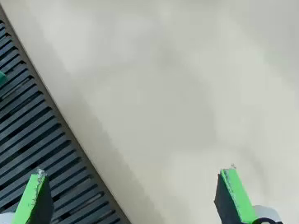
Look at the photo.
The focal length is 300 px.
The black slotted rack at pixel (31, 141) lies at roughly 9.1 in from the camera.
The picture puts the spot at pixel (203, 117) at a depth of 9.7 in.
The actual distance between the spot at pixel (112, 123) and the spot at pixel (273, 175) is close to 5.7 in.
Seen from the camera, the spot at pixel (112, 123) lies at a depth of 9.8 in.
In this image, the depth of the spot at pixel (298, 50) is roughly 9.7 in.
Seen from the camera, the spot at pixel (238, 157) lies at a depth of 9.5 in.
